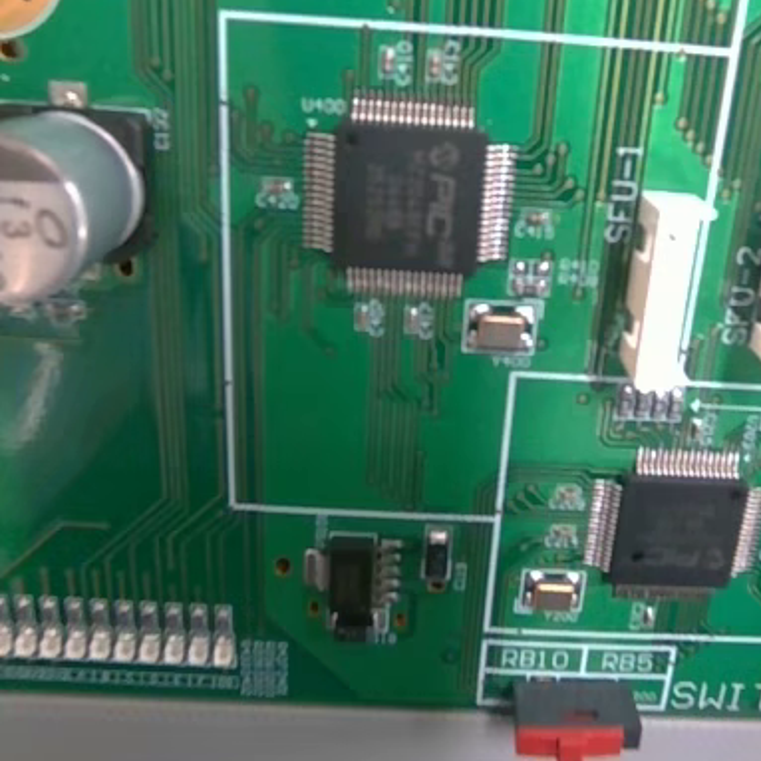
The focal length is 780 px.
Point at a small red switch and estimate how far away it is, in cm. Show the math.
Position in the image: (579, 724)
Endpoints: (515, 723), (640, 723)
Span in the image = 640 - 515 = 125 px
Real span ~ 1.0 cm
Distance from the camera = focal length * real span / span in the image = 780 * 1.0 / 125 = 6.2 cm
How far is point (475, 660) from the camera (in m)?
0.07
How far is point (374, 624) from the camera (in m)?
0.06
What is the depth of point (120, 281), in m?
0.05
